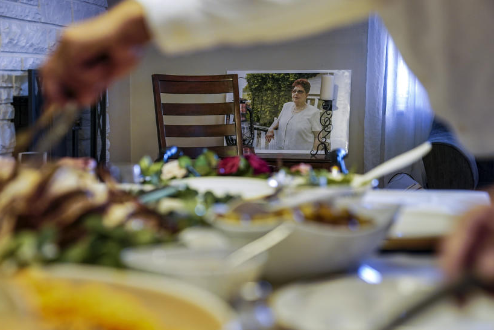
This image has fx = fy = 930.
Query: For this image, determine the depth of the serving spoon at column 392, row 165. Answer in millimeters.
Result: 1570 mm
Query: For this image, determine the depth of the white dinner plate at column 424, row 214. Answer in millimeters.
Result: 1597 mm
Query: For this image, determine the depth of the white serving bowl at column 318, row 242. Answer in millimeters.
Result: 1217 mm
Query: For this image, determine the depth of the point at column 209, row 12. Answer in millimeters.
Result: 1527 mm
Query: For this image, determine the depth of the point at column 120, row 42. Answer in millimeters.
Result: 1508 mm
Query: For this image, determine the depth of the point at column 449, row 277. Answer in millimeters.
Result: 1081 mm
